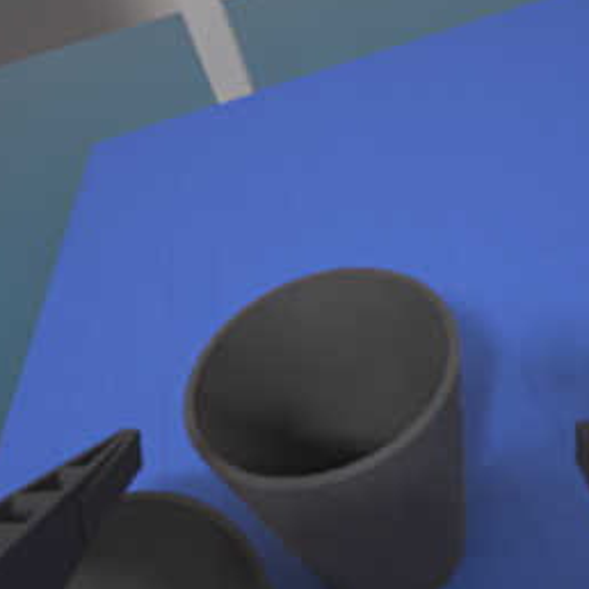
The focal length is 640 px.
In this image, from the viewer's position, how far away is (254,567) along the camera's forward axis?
0.210m

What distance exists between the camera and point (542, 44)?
550mm

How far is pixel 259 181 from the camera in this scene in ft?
1.661

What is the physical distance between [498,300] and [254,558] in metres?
0.181

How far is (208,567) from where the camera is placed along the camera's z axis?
240mm

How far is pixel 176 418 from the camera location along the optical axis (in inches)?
13.33

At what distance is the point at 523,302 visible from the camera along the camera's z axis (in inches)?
12.56

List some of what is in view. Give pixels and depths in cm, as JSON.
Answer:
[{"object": "cup", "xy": [327, 412], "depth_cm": 25.7}]

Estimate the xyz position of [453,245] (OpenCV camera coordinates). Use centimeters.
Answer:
(9.4, -2.9, 37.1)

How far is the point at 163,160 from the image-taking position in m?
0.592

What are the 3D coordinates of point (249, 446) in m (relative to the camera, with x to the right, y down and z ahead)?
(-0.014, 0.050, 0.229)

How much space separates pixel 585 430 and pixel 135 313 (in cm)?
32.6

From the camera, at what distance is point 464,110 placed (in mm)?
496
